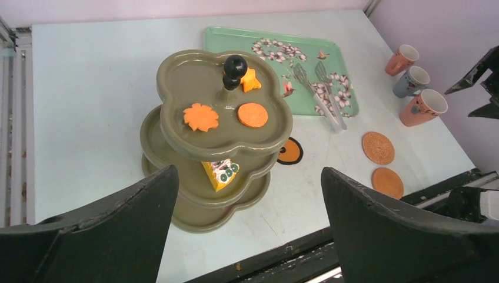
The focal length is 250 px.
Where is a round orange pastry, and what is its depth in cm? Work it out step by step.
Pixel: (252, 112)
Edges: (238, 115), (268, 115)
Size in pixels = 268 − 238 = 30 px
True size ≈ 4.4 cm
Depth = focal length × true size ÷ size in pixels = 250 × 4.4 ÷ 30 = 36.7 cm
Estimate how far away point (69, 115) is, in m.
0.56
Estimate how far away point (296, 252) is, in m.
0.54
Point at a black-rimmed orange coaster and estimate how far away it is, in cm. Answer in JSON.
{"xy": [292, 150], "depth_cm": 64.4}
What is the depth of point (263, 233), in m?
0.54
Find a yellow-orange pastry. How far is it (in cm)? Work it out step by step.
Pixel: (222, 169)
Edges: (208, 177), (235, 163)
Size in pixels = √((235 − 208)² + (177 − 163)²) = 30 px
True size ≈ 5.0 cm
Depth = focal length × true size ÷ size in pixels = 250 × 5.0 ÷ 30 = 41.7 cm
